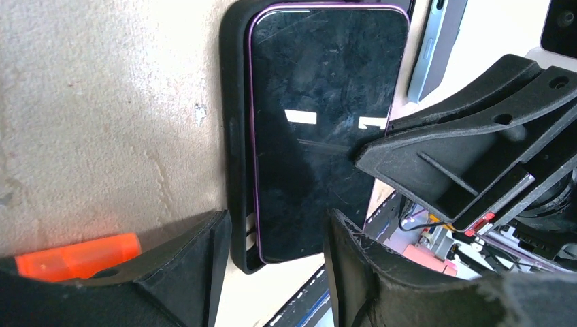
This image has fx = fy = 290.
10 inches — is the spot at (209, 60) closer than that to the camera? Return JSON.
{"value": true}
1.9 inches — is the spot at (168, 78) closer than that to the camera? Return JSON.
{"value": false}
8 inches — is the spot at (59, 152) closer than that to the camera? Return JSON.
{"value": true}
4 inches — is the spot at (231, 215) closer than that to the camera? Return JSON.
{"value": false}
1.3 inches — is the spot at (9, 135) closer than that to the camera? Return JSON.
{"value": false}
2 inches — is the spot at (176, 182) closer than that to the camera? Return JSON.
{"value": false}
